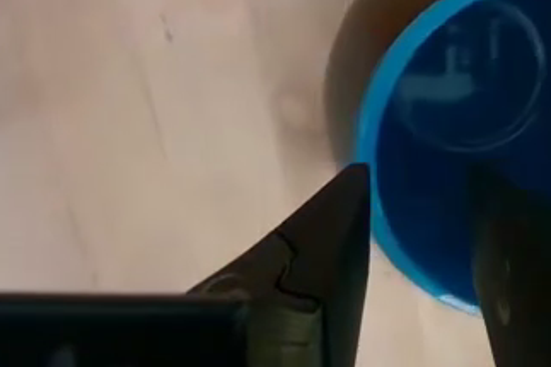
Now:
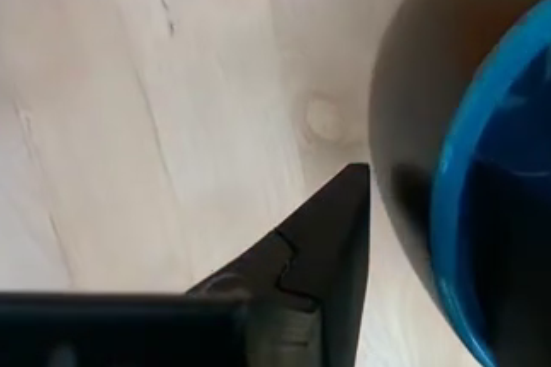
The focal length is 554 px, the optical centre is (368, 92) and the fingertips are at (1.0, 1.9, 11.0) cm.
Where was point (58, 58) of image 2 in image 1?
[73, 64]
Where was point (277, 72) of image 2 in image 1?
[256, 71]
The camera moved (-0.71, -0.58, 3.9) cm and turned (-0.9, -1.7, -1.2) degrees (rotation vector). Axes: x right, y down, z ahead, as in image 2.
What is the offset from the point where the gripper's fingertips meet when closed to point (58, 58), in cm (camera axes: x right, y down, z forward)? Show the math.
Same point in image 1: (73, 64)
Lens distortion: small
With the camera's turn undone = (73, 64) rotated by (0.9, 1.7, 1.2) degrees = (94, 50)
Disparity in x = 94 - 58 = 36 px
Pixels from centre = 94 - 368 = -274 px
Depth = (focal length * move right - pixels from centre * move ahead) / disparity = (554 * (-0.71) - (-274) * 3.9) / 36 = (-393.34 - (-1068.6)) / 36 = 675.26 / 36 = 18.8 cm
Right of the camera = (x - centre x) * depth / focal length = (58 - 368) * 18.8 / 554 = -10.5 cm
Down from the camera = (y - centre y) * depth / focal length = (58 - 92) * 18.8 / 554 = -1.2 cm
Offset = (right, down, depth) - fingertips = (-10.5, -1.2, 18.8) - (1.0, 1.9, 11.0) = (-11.5, -3.1, 7.8) cm
Would the fingertips close on that exact spot? no
